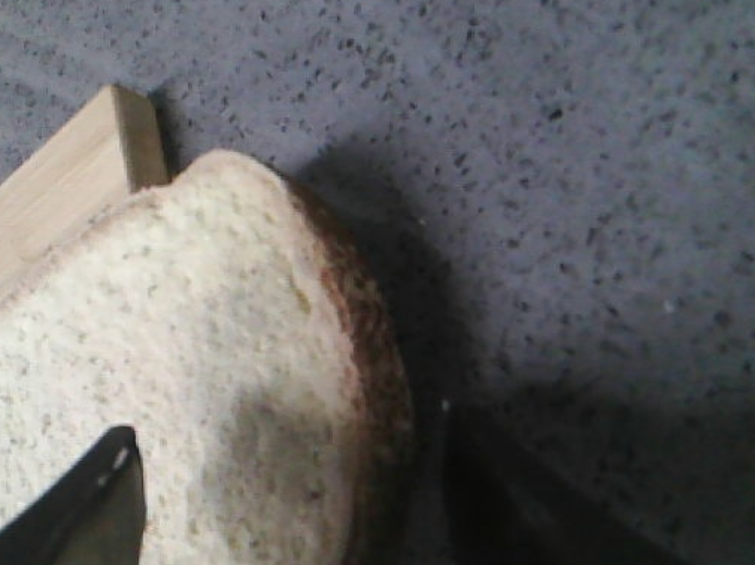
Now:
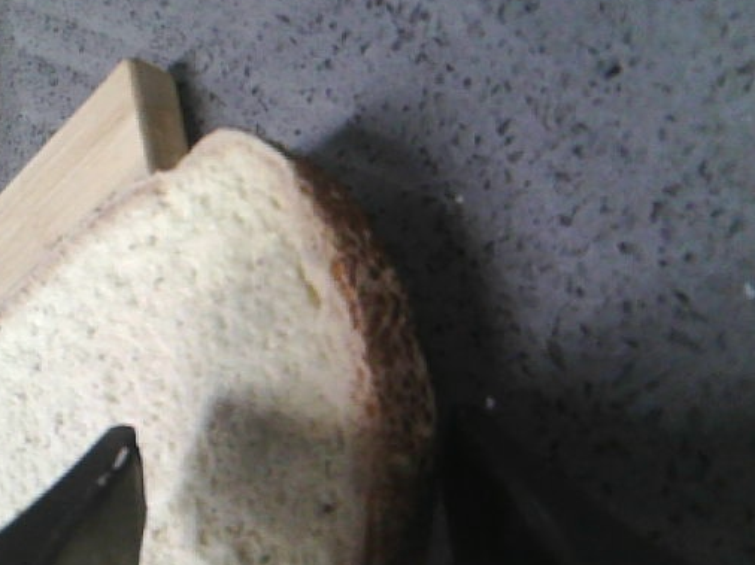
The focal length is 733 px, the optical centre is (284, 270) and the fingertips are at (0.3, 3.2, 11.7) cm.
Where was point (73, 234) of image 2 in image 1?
[65, 244]
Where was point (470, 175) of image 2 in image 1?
[430, 201]
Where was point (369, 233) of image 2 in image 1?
[353, 247]
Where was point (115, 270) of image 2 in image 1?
[108, 278]
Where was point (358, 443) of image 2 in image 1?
[346, 434]
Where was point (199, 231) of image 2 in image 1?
[193, 243]
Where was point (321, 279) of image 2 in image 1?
[312, 287]
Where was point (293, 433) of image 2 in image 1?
[283, 427]
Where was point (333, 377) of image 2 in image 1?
[322, 376]
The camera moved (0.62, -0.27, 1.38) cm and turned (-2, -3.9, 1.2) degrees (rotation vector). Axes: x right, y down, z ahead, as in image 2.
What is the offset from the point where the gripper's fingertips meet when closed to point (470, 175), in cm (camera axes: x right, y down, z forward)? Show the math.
Match in image 1: (430, 201)
Lens distortion: small
Corrected for the turn = (430, 201) rotated by (2, 3.9, -1.2) degrees = (482, 170)
Shift in x = 482 - 470 = 12 px
Pixels from centre = 482 - 284 = 198 px
Depth = (focal length * move right - pixels from centre * move ahead) / shift = (733 * 0.62 - 198 * 1.38) / 12 = (454.46 - 273.24) / 12 = 181.22 / 12 = 15.1 cm
Right of the camera = (x - centre x) * depth / focal length = (470 - 284) * 15.1 / 733 = 3.8 cm
Down from the camera = (y - centre y) * depth / focal length = (175 - 270) * 15.1 / 733 = -2.0 cm
Offset = (right, down, depth) - fingertips = (3.8, -2.0, 15.1) - (0.3, 3.2, 11.7) = (3.5, -5.2, 3.4) cm
Would closing now pinch that exact spot? no
